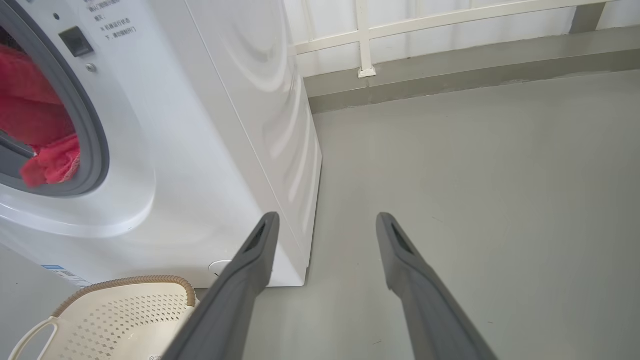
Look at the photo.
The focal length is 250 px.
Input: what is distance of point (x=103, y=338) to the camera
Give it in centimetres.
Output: The depth is 43.9 cm.
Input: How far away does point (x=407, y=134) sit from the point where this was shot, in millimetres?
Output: Roughly 735 mm.
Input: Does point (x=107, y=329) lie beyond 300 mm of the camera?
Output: yes
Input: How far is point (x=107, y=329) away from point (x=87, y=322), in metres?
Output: approx 0.041 m
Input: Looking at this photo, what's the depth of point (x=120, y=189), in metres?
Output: It's roughly 0.325 m from the lens.
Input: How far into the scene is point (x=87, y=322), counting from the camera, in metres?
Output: That's 0.420 m.
